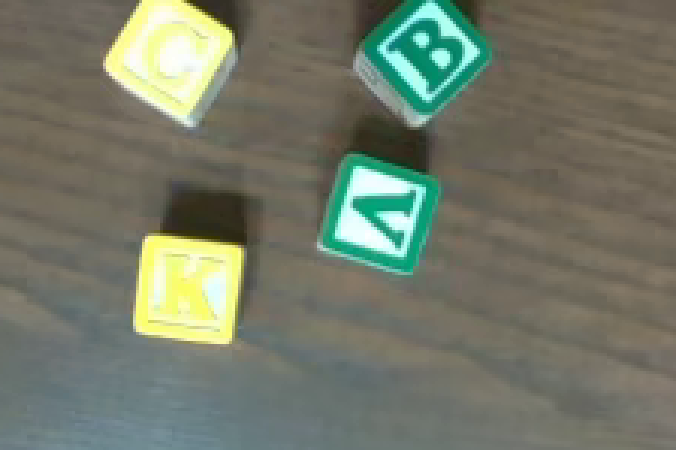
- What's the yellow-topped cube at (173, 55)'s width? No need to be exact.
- 3 cm
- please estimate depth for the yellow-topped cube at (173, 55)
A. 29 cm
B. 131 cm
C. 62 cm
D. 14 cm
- A.
